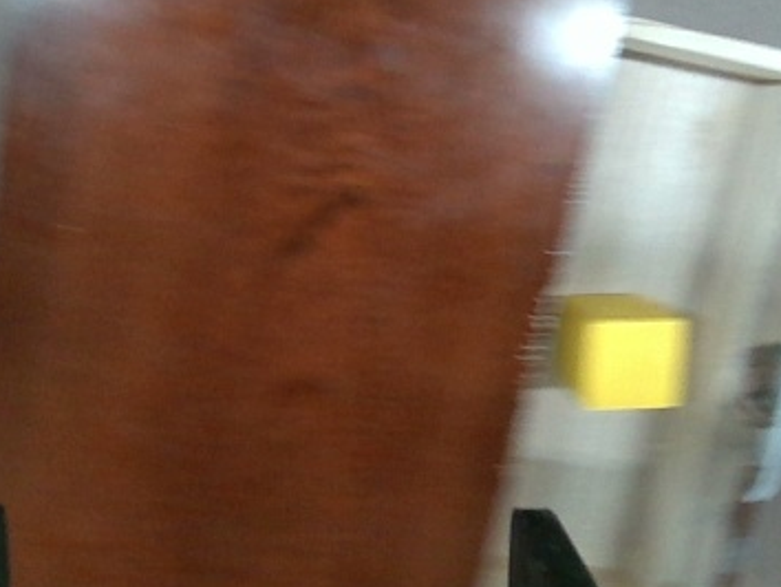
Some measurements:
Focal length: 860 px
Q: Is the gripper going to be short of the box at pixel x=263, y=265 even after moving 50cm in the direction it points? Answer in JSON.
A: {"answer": false}
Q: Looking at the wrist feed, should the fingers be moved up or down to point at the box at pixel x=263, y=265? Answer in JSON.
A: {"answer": "up"}
